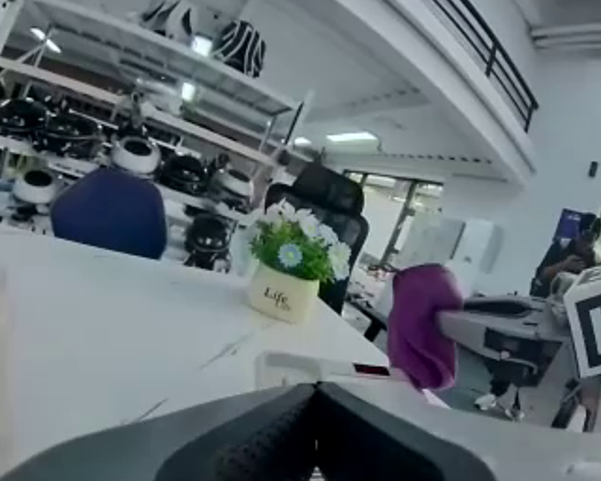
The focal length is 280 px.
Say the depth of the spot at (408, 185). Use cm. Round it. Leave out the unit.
475
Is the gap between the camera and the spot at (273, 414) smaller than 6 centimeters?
no
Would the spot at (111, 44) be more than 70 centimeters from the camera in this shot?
yes
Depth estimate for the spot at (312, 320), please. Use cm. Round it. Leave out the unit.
51
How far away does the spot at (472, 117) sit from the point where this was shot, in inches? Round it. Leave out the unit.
96
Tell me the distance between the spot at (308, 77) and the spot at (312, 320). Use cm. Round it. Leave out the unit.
370
